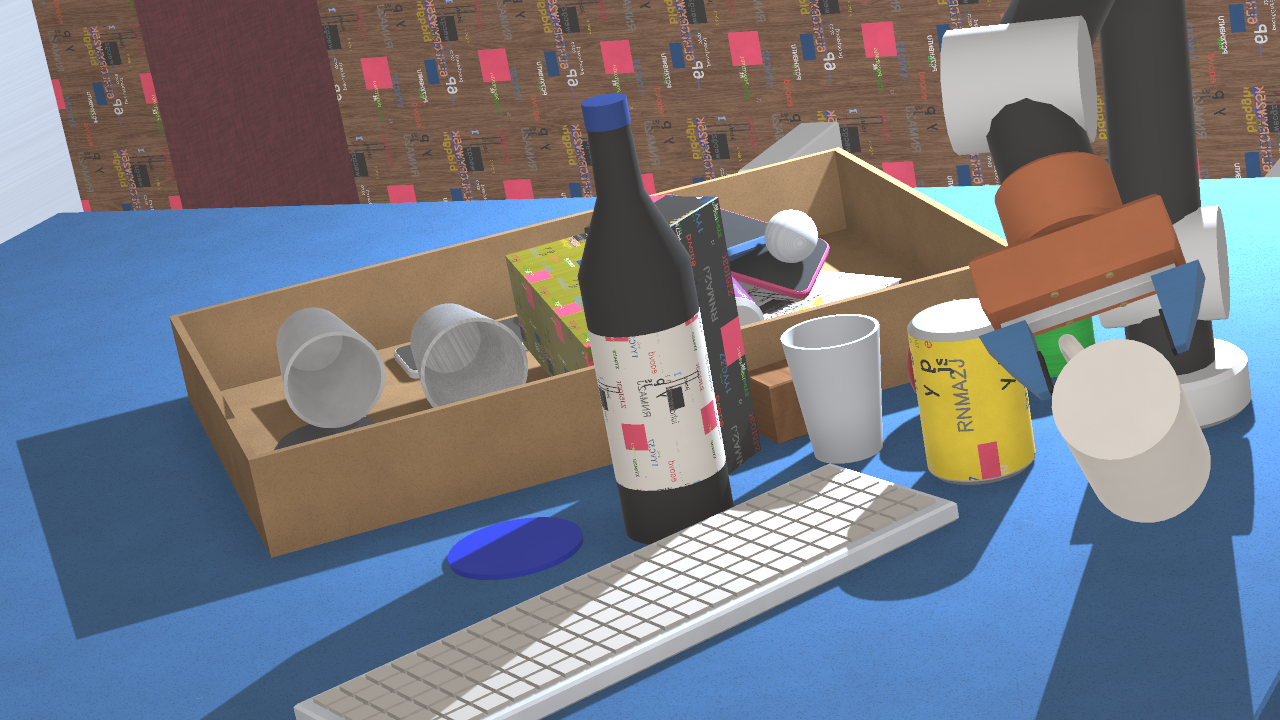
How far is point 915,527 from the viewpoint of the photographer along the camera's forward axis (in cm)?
185.3

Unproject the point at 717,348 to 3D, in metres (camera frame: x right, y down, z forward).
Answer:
(0.054, -0.008, 2.001)

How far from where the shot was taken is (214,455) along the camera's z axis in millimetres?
2249

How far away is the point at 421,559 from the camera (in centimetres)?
197.2

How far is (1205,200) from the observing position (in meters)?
2.42

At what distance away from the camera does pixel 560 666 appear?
1.73 m

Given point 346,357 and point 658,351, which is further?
point 346,357

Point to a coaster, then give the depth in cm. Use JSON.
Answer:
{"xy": [515, 548], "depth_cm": 195.1}

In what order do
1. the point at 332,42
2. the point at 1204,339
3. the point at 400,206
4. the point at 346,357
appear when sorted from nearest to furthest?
the point at 1204,339, the point at 346,357, the point at 400,206, the point at 332,42

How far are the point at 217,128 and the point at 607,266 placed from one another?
117.83 inches

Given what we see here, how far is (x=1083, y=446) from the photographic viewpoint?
5.275ft

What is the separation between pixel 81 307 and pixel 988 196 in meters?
0.86

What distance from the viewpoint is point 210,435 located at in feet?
7.44

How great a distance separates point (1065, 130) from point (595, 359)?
36.6cm

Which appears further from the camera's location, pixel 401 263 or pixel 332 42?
pixel 332 42

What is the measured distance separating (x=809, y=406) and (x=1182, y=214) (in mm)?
288

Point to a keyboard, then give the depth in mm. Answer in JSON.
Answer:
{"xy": [644, 604], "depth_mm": 1793}

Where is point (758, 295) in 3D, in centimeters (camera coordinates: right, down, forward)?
(9.6, -5.2, 230.8)

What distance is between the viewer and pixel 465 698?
1.71 m
